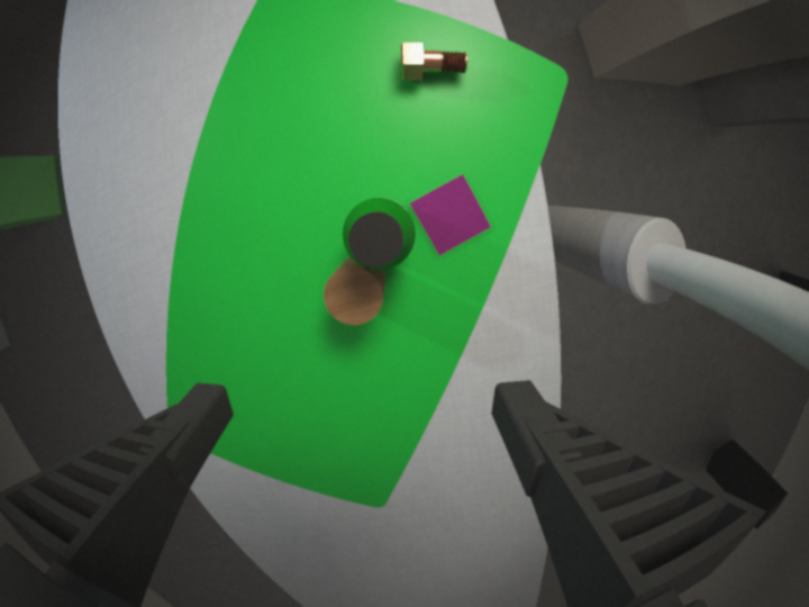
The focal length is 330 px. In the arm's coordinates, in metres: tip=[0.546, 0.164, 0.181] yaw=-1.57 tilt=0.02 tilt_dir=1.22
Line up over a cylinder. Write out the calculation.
Cylinder: at (354, 292)
Going straight down, the gripper lands at: (385, 260)
Error right in the picture: about -0.020 m
Error up in the picture: about -0.013 m
Picture right, in the arm's axes = (cos(yaw), sin(yaw)) = (cos(-1.57), sin(-1.57)) = (0.001, -1.000)
Picture up, in the arm's axes = (-sin(yaw), cos(yaw)) = (1.000, 0.001)
Move = error right * picture right + error up * picture up = -0.020 * (0.001, -1.000) + (-0.013) * (1.000, 0.001) = (-0.013, 0.020) m
Target = tip + move = (0.546, 0.164) + (-0.013, 0.020) = (0.533, 0.184) m
Distance to move = sqrt((-0.013)^2 + 0.020^2) = 0.024 m
Already lined up (within 0.02 m)? 0.024 >= 0.02, so no
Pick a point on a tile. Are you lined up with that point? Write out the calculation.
Tile: at (451, 215)
Going straight down, the gripper lands at: (385, 260)
Error right in the picture: about 0.055 m
Error up in the picture: about 0.038 m
Picture right, in the arm's axes = (cos(yaw), sin(yaw)) = (cos(-1.57), sin(-1.57)) = (0.001, -1.000)
Picture up, in the arm's axes = (-sin(yaw), cos(yaw)) = (1.000, 0.001)
Move = error right * picture right + error up * picture up = 0.055 * (0.001, -1.000) + 0.038 * (1.000, 0.001) = (0.038, -0.055) m
Target = tip + move = (0.546, 0.164) + (0.038, -0.055) = (0.584, 0.109) m
Distance to move = sqrt(0.038^2 + (-0.055)^2) = 0.067 m
Lined up (within 0.02 m)? 0.067 >= 0.02, so no
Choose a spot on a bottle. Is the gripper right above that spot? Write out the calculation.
Bottle: at (379, 234)
Going straight down, the gripper lands at: (385, 260)
Error right in the picture: about 0.001 m
Error up in the picture: about 0.032 m
Picture right, in the arm's axes = (cos(yaw), sin(yaw)) = (cos(-1.57), sin(-1.57)) = (0.001, -1.000)
Picture up, in the arm's axes = (-sin(yaw), cos(yaw)) = (1.000, 0.001)
Move = error right * picture right + error up * picture up = 0.001 * (0.001, -1.000) + 0.032 * (1.000, 0.001) = (0.032, -0.001) m
Target = tip + move = (0.546, 0.164) + (0.032, -0.001) = (0.578, 0.163) m
Distance to move = sqrt(0.032^2 + (-0.001)^2) = 0.032 m
Lined up (within 0.02 m)? 0.032 >= 0.02, so no
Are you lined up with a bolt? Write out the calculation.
Bolt: at (429, 61)
Going straight down, the gripper lands at: (385, 260)
Error right in the picture: about 0.037 m
Error up in the picture: about 0.163 m
Picture right, in the arm's axes = (cos(yaw), sin(yaw)) = (cos(-1.57), sin(-1.57)) = (0.001, -1.000)
Picture up, in the arm's axes = (-sin(yaw), cos(yaw)) = (1.000, 0.001)
Move = error right * picture right + error up * picture up = 0.037 * (0.001, -1.000) + 0.163 * (1.000, 0.001) = (0.163, -0.037) m
Target = tip + move = (0.546, 0.164) + (0.163, -0.037) = (0.709, 0.127) m
Distance to move = sqrt(0.163^2 + (-0.037)^2) = 0.167 m
Lined up (within 0.02 m)? 0.167 >= 0.02, so no
